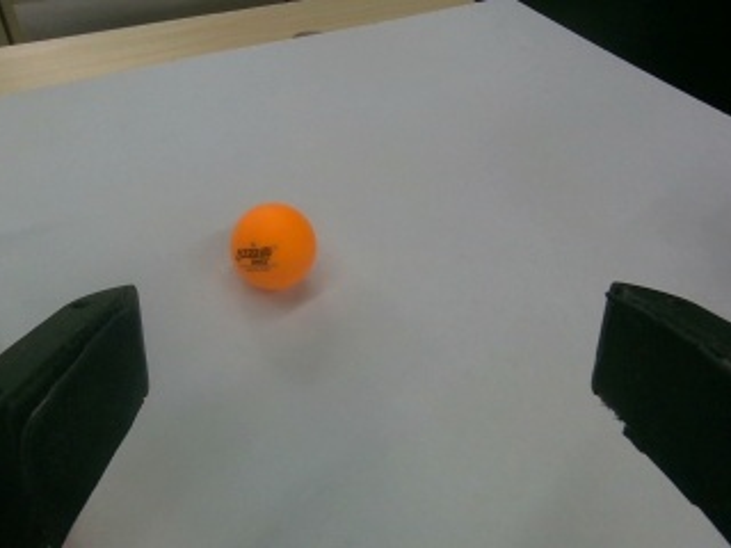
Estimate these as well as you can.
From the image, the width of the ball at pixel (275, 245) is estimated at 3.8 cm.
